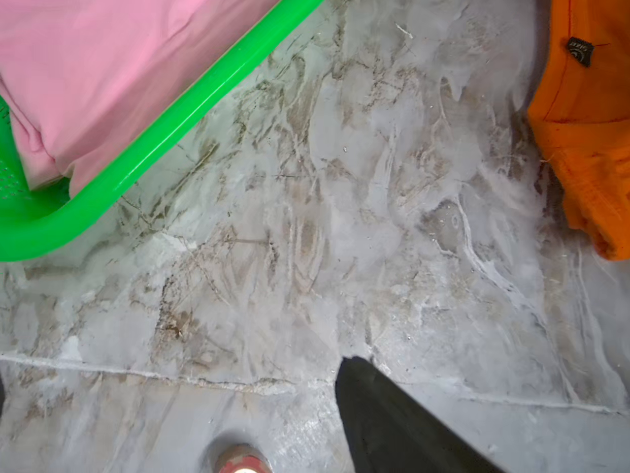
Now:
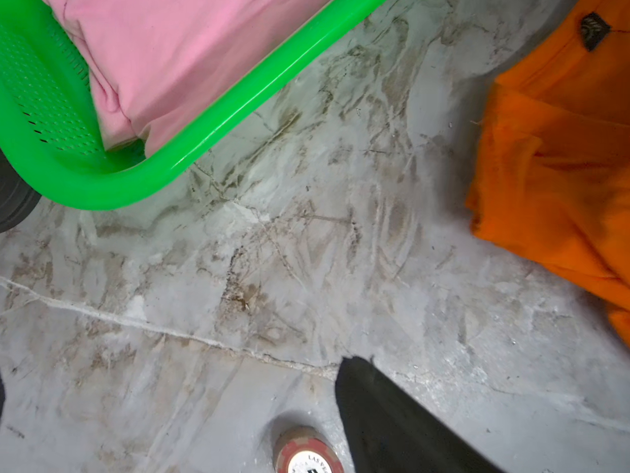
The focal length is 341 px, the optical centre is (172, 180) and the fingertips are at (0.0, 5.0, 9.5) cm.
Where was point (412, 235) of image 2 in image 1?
[321, 250]
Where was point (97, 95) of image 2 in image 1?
[19, 135]
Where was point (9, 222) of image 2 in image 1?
out of view
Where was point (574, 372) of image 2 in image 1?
[455, 357]
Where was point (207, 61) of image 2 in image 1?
[127, 99]
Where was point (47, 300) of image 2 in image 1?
out of view
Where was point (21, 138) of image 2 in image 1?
out of view
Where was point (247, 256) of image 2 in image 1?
[178, 284]
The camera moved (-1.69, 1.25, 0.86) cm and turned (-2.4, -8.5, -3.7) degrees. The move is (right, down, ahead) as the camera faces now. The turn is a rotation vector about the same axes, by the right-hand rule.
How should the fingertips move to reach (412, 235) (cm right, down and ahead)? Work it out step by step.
Match in image 1: (321, 250)
Lens distortion: small
With the camera's turn undone = (321, 250) rotated by (2.4, 8.5, 3.7) degrees = (379, 252)
Parallax in x = 379 - 412 = -33 px
Pixels from centre = 379 - 172 = 207 px
Depth = (focal length × move right - pixels from centre × move ahead) / parallax = (341 × (-1.69) - 207 × 0.86) / (-33) = (-576.29 - 178.02) / (-33) = -754.31 / (-33) = 22.9 cm
Right of the camera ≈ 16.2 cm
Down from the camera ≈ 3.5 cm
Offset = (right, down, depth) - fingertips = (16.2, 3.5, 22.9) - (0.0, 5.0, 9.5) = (16.2, -1.5, 13.4) cm
Between the fingers? no
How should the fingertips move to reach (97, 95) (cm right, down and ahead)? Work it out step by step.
Match in image 1: (19, 135)
Lens distortion: small, but non-square pixels can throw off triangulation
Depth ≈ 26.7 cm
Right of the camera ≈ -5.9 cm
Down from the camera ≈ -6.2 cm
Offset = (right, down, depth) - fingertips = (-5.9, -6.2, 26.7) - (0.0, 5.0, 9.5) = (-5.9, -11.2, 17.2) cm
Between the fingers? no
